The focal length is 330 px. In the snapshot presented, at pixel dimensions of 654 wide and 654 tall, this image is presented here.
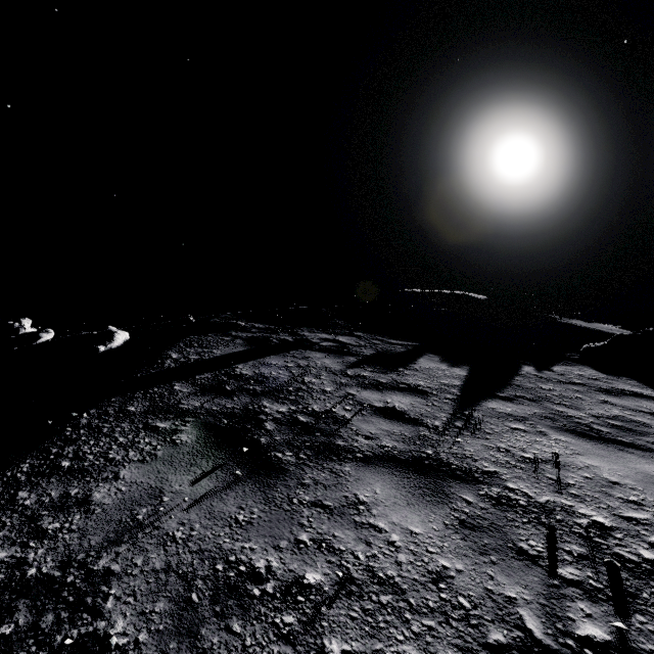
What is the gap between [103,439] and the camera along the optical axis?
121 inches

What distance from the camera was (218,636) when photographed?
142cm

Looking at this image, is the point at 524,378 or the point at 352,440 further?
the point at 524,378

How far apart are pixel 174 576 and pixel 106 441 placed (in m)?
1.85

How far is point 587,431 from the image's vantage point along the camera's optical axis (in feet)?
13.1

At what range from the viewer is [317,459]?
294cm

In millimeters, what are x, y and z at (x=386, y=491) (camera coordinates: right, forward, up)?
(462, 2525, -1267)

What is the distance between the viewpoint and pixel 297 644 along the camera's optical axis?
1393 millimetres

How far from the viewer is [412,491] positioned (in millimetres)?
2545

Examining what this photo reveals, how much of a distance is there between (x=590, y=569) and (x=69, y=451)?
3877 mm

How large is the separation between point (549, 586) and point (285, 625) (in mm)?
1410

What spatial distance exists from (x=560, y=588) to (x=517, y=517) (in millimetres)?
566

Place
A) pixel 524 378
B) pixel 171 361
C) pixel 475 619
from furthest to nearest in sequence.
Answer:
pixel 524 378 → pixel 171 361 → pixel 475 619

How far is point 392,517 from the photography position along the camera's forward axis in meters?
2.22

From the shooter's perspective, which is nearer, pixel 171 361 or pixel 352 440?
pixel 352 440

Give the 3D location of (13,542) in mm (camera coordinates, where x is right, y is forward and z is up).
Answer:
(-1805, 1885, -1240)

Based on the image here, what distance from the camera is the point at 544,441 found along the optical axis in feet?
11.8

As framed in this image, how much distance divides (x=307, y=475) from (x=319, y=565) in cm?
88

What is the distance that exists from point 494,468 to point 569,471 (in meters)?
0.67

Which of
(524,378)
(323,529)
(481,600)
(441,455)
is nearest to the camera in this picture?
(481,600)

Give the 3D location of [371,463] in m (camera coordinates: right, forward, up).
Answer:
(0.40, 2.92, -1.22)

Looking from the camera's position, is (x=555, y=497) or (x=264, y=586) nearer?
(x=264, y=586)

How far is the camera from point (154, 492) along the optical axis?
235 cm
